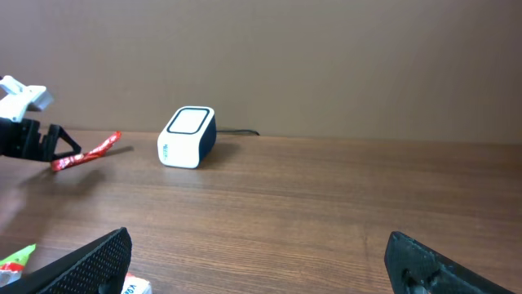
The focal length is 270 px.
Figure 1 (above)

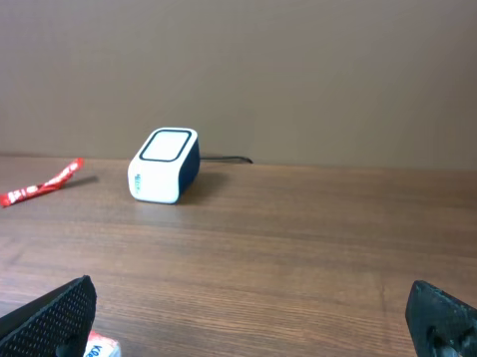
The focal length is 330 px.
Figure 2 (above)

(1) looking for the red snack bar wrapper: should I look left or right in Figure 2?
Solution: Left.
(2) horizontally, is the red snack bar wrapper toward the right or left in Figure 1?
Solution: Left.
